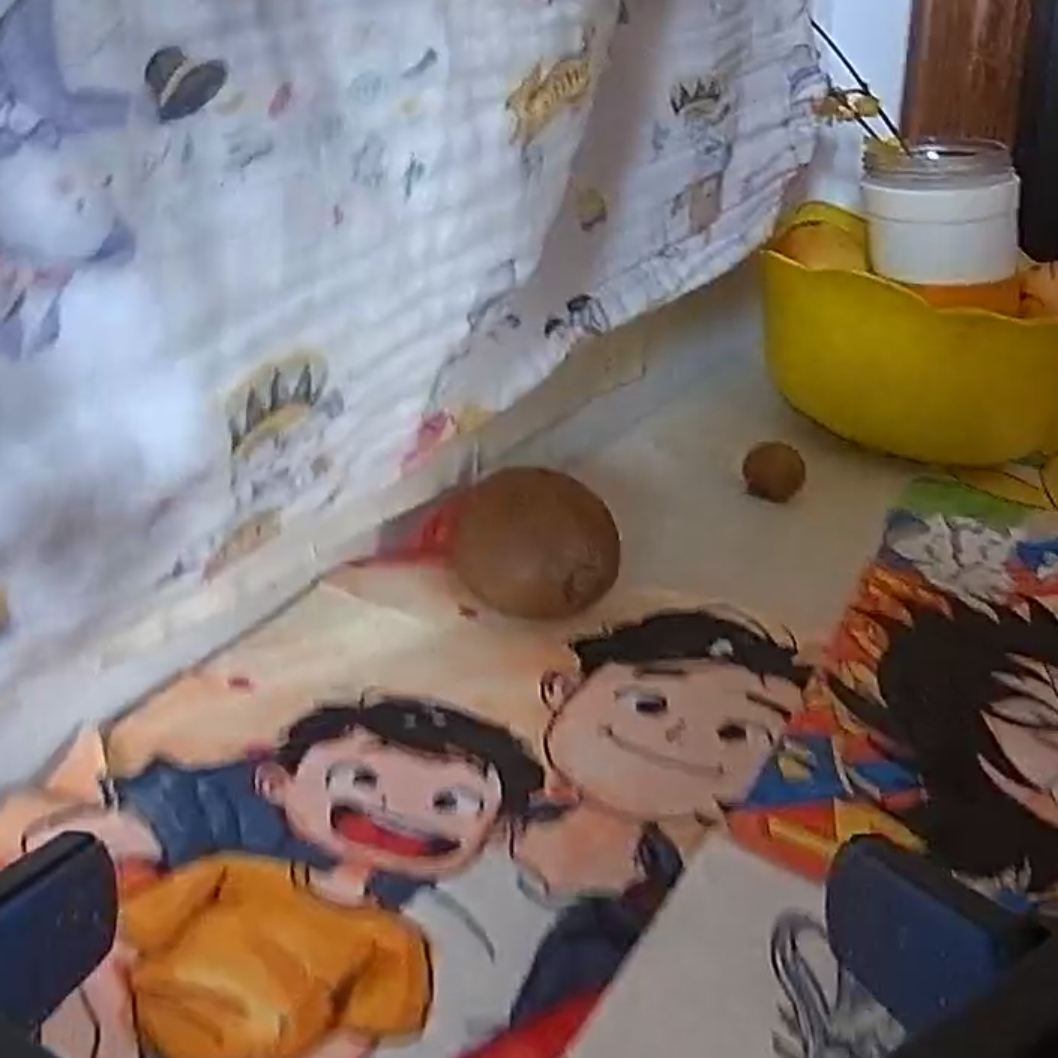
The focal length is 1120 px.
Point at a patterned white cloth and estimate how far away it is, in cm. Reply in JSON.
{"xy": [11, 57], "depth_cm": 15.9}
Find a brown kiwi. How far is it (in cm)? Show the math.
Position in the image: (539, 542)
Edges: (454, 525), (621, 564)
Apparent size = sqrt((621 - 454)^2 + (564 - 525)^2) = 171 px
Real size ≈ 5.9 cm
Depth = focal length * real size / apparent size = 1120 * 5.9 / 171 = 38.6 cm
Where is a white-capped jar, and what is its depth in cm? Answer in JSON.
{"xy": [937, 224], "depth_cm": 49.1}
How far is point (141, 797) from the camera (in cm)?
28.9
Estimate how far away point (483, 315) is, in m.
0.32
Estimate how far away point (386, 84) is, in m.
0.23
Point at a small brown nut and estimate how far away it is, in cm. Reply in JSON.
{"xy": [770, 471], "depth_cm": 49.7}
